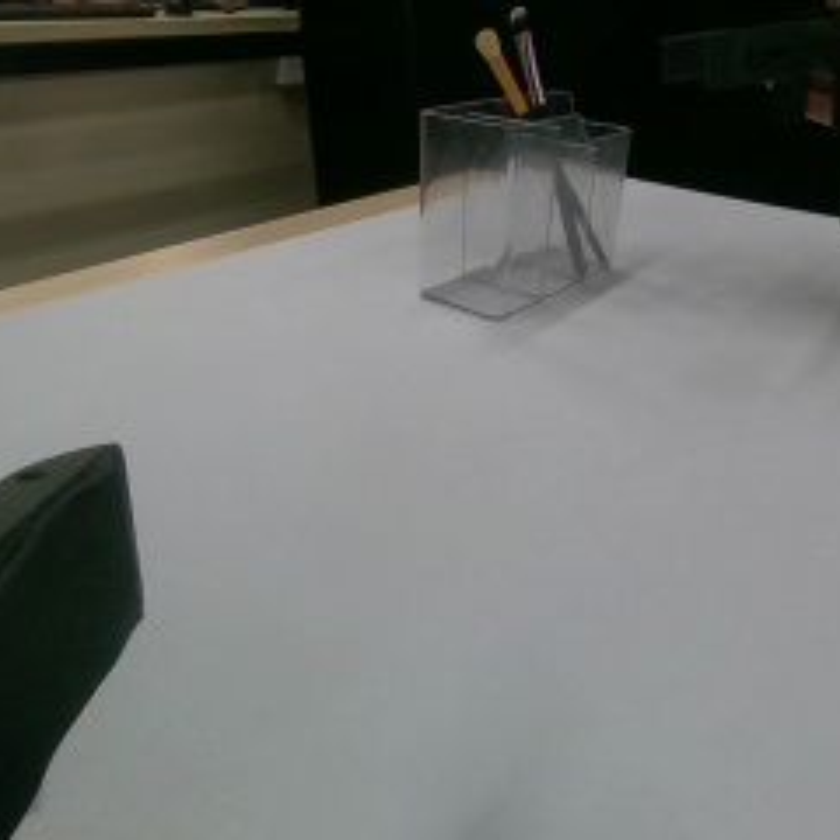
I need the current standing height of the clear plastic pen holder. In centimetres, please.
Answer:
About 9.6 cm
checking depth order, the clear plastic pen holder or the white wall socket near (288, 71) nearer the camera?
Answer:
The clear plastic pen holder
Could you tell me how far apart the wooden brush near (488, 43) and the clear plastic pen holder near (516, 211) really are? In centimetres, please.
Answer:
About 11.6 cm
